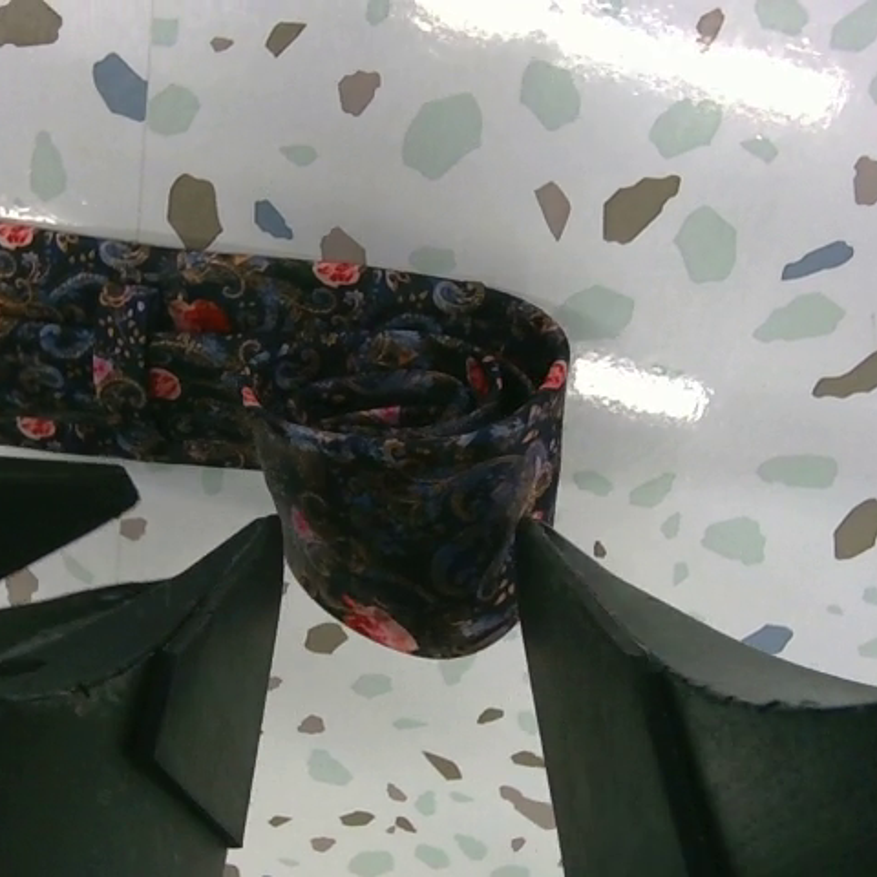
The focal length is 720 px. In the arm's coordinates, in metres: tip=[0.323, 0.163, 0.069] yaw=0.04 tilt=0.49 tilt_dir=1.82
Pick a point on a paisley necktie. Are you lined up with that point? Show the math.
Paisley necktie: at (391, 397)
Going straight down, the gripper lands at: (396, 536)
Gap right in the image ≈ -0.006 m
Gap up in the image ≈ 0.017 m
Image right, in the arm's axes = (cos(yaw), sin(yaw)) = (cos(0.04), sin(0.04)) = (0.999, 0.040)
Image up, in the arm's axes = (-sin(yaw), cos(yaw)) = (-0.040, 0.999)
Move = gap right * image right + gap up * image up = -0.006 * (0.999, 0.040) + 0.017 * (-0.040, 0.999) = (-0.007, 0.017) m
New position = tip + move = (0.323, 0.163) + (-0.007, 0.017) = (0.316, 0.180) m
Length of the move = sqrt((-0.007)^2 + 0.017^2) = 0.018 m
Lined up (within 0.02 m)? 0.018 < 0.02, so yes
